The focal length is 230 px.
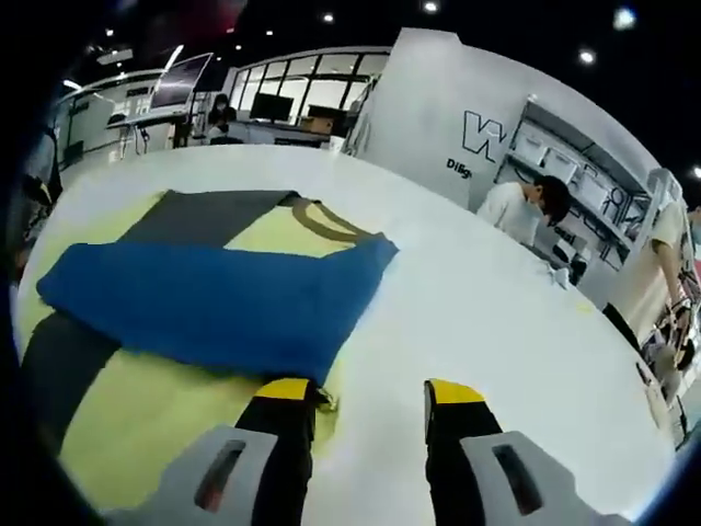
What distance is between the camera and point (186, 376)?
3.55 inches

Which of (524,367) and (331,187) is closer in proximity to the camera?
(524,367)

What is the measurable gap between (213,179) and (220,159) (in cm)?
19.3

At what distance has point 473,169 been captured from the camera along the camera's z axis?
2.144 m

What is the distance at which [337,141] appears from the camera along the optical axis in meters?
0.919

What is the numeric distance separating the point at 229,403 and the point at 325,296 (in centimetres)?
10.2

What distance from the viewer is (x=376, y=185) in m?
0.599

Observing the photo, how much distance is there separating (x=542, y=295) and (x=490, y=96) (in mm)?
2576

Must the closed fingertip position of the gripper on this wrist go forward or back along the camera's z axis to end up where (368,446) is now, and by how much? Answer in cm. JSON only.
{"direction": "back", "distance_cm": 2.9}

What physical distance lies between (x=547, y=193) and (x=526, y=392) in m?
1.160

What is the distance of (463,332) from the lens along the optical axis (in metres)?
0.205

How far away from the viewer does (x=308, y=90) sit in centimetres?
333.2

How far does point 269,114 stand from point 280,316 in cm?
317.4

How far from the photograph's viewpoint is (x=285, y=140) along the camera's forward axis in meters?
1.958

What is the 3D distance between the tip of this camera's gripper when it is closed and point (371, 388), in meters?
0.016

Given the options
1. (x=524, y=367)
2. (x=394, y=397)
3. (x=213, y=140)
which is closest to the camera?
(x=394, y=397)

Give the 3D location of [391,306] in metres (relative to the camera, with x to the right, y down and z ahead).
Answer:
(0.025, 0.028, 0.204)

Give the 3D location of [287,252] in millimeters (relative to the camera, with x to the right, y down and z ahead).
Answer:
(-73, -22, 213)

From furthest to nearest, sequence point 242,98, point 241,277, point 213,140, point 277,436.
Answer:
1. point 242,98
2. point 213,140
3. point 241,277
4. point 277,436

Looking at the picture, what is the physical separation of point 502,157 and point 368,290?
259.2 cm

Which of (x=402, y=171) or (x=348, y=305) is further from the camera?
(x=402, y=171)

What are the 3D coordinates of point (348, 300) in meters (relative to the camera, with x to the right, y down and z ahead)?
(-0.011, 0.019, 0.173)

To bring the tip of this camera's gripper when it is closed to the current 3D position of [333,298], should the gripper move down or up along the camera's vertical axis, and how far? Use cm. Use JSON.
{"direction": "up", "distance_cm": 3.8}

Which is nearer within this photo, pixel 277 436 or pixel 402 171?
pixel 277 436

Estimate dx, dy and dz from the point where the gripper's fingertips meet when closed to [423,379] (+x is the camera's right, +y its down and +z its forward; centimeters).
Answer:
(3.0, 1.8, 2.0)

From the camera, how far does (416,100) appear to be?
2.059 meters

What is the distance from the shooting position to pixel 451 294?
25.6 cm
